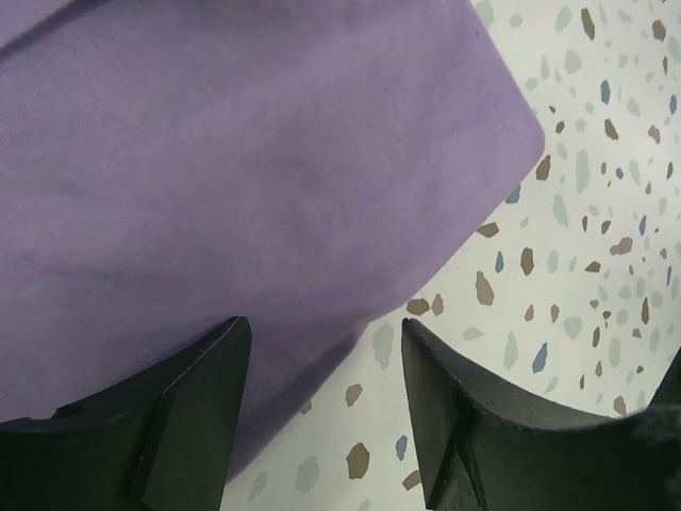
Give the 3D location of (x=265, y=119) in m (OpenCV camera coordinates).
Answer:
(-0.029, -0.050, 0.149)

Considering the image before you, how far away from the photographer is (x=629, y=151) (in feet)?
0.979

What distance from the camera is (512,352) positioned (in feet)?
0.773

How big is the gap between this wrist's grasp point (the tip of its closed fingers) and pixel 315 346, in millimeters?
23

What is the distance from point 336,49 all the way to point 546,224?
16.4 cm

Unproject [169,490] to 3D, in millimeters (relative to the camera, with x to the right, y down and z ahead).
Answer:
(-34, 45, 80)

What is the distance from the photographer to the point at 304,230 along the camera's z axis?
0.524ft

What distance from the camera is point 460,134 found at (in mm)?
200

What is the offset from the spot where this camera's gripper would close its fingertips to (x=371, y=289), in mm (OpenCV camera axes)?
(19, -11, 31)

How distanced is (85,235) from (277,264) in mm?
62

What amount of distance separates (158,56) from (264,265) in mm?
76

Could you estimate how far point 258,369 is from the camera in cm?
15.4

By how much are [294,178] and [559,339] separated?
0.659 feet

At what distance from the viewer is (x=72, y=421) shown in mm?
63

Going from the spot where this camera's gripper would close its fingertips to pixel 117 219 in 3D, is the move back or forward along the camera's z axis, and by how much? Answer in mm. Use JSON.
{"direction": "back", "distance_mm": 22}

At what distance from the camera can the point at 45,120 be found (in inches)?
4.62

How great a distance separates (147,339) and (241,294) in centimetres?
3.3

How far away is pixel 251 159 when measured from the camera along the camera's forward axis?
147 mm

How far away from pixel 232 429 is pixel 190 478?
1.29 inches

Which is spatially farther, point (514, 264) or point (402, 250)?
point (514, 264)

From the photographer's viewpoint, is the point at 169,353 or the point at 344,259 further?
the point at 344,259

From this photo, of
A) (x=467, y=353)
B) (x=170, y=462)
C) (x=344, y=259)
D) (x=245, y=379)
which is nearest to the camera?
(x=170, y=462)

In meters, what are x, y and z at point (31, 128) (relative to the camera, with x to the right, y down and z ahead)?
(-0.089, -0.037, 0.116)

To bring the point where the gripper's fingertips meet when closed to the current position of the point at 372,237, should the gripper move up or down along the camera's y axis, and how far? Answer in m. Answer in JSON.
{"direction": "up", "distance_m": 0.033}

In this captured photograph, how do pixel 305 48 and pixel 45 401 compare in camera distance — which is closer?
pixel 45 401

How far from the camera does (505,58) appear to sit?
0.752 ft

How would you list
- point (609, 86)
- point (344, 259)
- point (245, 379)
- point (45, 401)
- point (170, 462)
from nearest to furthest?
point (170, 462) → point (45, 401) → point (245, 379) → point (344, 259) → point (609, 86)
